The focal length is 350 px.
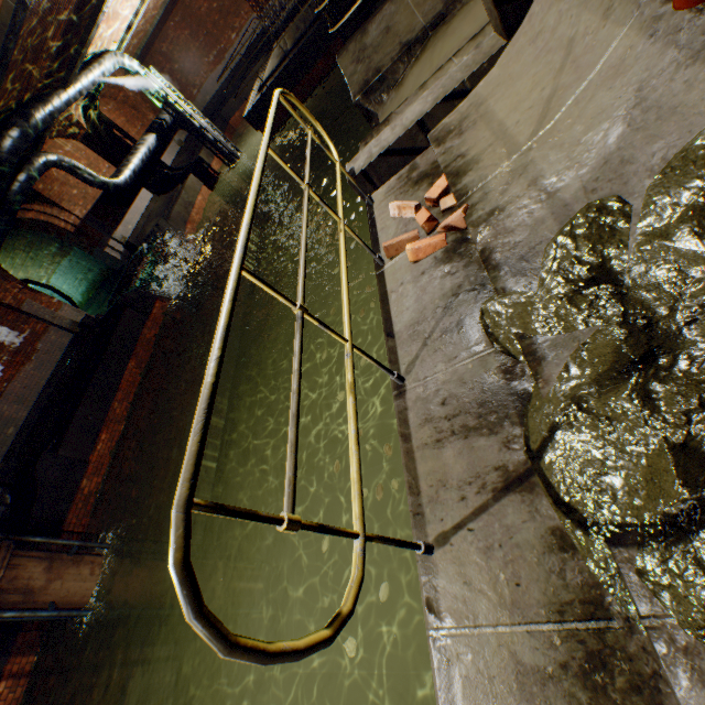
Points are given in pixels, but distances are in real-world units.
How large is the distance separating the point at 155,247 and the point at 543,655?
16.4 metres

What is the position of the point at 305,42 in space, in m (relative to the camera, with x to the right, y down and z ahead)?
(-1.62, -10.74, 12.21)

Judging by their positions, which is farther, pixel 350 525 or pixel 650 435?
pixel 350 525

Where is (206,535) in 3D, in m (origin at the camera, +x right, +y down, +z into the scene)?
(-4.27, 5.37, 10.32)

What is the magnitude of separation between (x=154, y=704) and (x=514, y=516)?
36.2 feet

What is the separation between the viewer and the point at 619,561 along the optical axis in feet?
3.98

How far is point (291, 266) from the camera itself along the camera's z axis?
55.9ft

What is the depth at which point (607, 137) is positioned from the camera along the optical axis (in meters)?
1.88

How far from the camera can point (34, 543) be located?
796 cm

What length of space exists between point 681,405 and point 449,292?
1452 millimetres

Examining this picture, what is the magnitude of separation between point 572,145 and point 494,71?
1.50 metres

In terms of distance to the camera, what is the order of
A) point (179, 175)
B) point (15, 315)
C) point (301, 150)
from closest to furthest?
point (15, 315) → point (301, 150) → point (179, 175)

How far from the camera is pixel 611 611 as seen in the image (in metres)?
1.25

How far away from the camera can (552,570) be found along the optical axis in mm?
1406

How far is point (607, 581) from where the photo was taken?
4.17 ft

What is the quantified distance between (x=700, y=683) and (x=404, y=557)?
714 cm

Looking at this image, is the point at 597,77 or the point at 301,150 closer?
the point at 597,77

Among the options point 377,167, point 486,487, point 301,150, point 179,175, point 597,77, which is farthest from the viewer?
point 179,175

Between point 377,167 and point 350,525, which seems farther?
point 350,525

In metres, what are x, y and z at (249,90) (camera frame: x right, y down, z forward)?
(-6.27, -15.92, 21.45)

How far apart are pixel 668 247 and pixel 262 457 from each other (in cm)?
1155

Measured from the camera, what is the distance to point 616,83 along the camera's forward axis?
1906 mm

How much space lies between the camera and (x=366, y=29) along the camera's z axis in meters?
6.21
